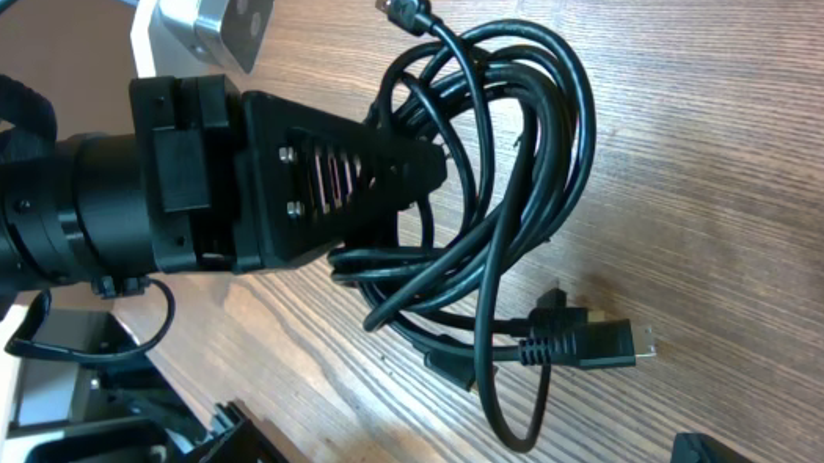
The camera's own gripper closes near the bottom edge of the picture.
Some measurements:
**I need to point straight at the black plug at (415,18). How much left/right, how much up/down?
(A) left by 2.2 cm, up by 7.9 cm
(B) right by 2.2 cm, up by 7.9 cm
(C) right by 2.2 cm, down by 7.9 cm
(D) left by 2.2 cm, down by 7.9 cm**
(A)

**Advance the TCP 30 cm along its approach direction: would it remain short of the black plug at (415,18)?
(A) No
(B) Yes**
(A)

